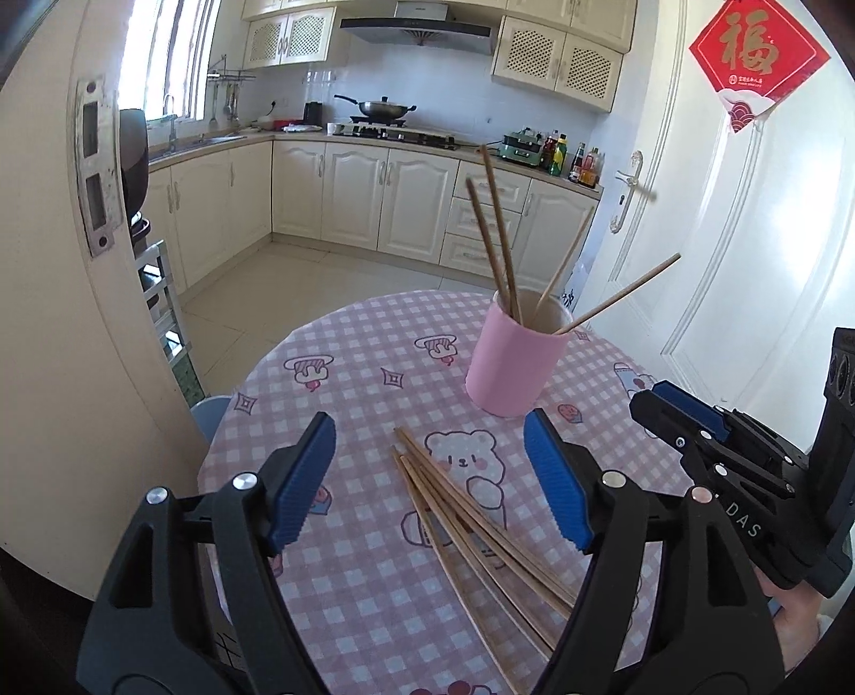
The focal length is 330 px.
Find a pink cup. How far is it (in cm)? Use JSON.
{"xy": [514, 360], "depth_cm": 27.7}
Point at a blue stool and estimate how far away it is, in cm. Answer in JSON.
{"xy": [209, 411], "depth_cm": 72.1}
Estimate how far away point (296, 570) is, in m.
0.167
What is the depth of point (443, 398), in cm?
32.8
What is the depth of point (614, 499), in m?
0.064
